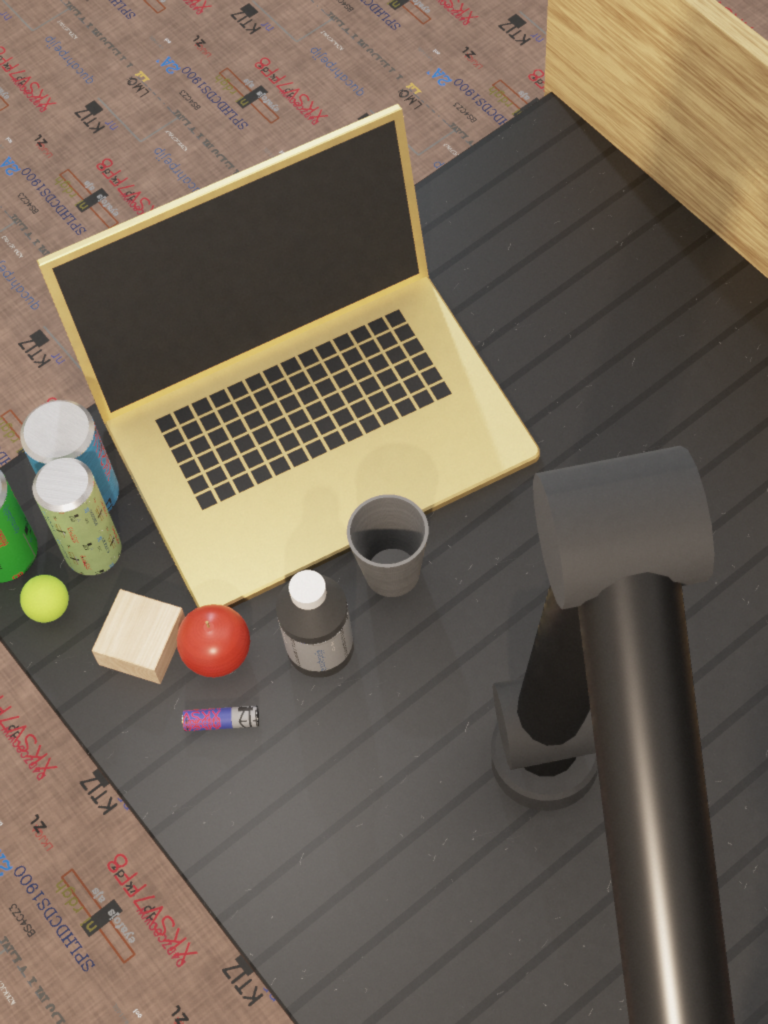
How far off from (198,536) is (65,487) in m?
0.156

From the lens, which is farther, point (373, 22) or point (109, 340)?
point (373, 22)

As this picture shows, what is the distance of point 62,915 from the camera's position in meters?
2.321

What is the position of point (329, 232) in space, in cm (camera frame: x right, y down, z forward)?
(-5.1, -26.1, 160.0)

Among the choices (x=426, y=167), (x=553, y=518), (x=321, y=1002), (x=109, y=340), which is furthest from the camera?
(x=426, y=167)

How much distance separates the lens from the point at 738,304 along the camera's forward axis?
5.518 ft

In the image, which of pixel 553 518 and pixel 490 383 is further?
pixel 490 383

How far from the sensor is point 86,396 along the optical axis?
2.707 meters

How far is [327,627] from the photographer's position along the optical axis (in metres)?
1.444

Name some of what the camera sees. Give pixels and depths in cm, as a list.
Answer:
- cup (388, 542): 156.5 cm
- battery (220, 718): 149.1 cm

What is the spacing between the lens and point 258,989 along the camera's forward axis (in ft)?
7.416

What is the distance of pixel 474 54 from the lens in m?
2.993

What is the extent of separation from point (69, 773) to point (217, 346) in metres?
0.979

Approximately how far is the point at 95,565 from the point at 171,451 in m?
0.138

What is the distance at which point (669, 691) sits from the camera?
2.817 feet

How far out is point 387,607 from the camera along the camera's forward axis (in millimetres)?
1551

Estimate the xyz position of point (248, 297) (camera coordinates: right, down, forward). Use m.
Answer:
(-0.127, -0.202, 1.613)

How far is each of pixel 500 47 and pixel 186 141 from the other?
57.3 centimetres
